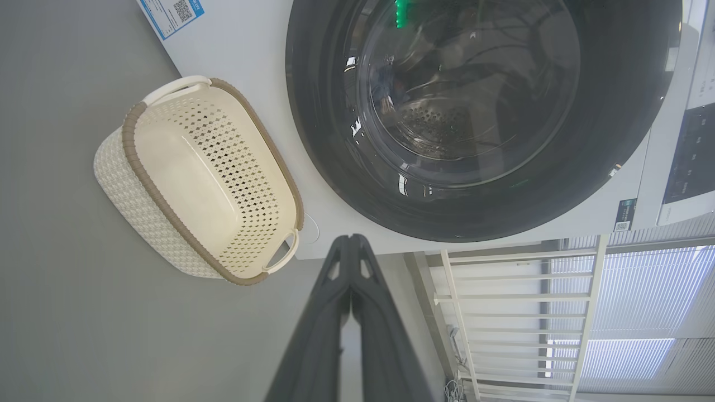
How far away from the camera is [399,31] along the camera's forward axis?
34.5cm
